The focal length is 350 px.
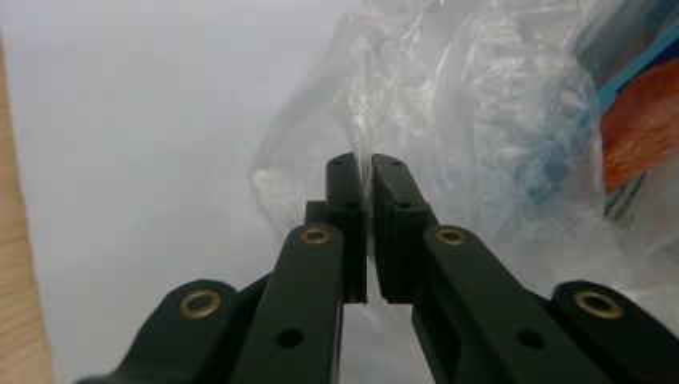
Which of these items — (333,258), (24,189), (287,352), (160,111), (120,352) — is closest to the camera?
(287,352)

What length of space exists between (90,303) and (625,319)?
0.517 ft

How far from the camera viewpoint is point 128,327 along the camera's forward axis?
4.96 inches

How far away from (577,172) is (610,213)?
0.070 ft

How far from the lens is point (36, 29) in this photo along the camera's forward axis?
0.619 feet

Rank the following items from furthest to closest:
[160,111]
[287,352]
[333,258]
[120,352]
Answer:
[160,111] → [120,352] → [333,258] → [287,352]

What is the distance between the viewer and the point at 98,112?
16.9 cm

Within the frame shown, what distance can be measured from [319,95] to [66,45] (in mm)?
139

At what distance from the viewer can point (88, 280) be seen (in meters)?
0.132

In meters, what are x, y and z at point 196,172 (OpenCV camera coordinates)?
(-0.067, -0.009, 0.162)

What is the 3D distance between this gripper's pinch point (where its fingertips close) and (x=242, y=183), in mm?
75

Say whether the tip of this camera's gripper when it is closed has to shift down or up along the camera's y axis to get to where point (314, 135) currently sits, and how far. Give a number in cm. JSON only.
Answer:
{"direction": "up", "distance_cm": 2.6}

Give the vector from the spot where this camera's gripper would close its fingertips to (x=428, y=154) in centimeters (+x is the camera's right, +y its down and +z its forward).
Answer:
(3.6, -1.3, 5.3)

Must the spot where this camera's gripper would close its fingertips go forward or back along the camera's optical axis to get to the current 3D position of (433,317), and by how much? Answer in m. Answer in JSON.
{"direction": "back", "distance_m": 0.035}

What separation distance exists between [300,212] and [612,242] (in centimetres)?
13.1

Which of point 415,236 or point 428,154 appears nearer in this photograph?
point 415,236

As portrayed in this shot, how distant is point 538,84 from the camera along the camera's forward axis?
162 millimetres

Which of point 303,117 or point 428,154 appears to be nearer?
point 428,154

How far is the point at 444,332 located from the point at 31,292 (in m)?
0.163

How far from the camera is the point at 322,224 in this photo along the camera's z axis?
0.080m

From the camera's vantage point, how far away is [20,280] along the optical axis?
0.464 feet

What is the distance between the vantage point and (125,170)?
15.6 cm

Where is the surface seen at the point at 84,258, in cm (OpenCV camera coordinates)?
(-10.0, 2.6, 13.5)

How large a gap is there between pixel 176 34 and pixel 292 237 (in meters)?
0.188

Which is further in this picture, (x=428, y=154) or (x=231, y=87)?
(x=231, y=87)

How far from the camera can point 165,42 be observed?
20.1 centimetres

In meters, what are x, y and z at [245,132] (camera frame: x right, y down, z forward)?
(-0.048, -0.031, 0.180)
